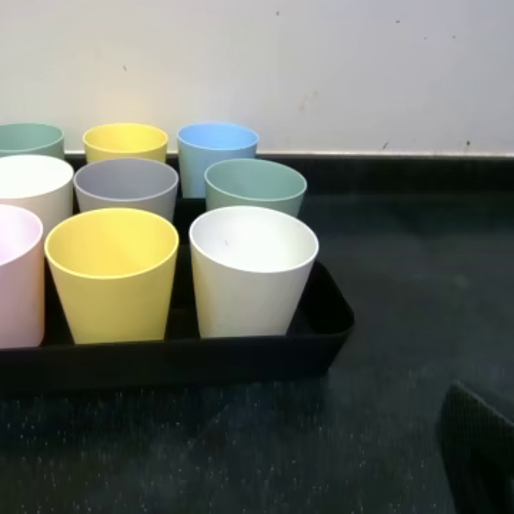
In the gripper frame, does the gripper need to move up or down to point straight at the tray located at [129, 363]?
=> In the end effector's frame, the vertical direction toward the tray located at [129, 363] is down.
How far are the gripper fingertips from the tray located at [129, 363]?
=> Distance from the claw tips to the tray located at [129, 363] is estimated at 17.3 cm.
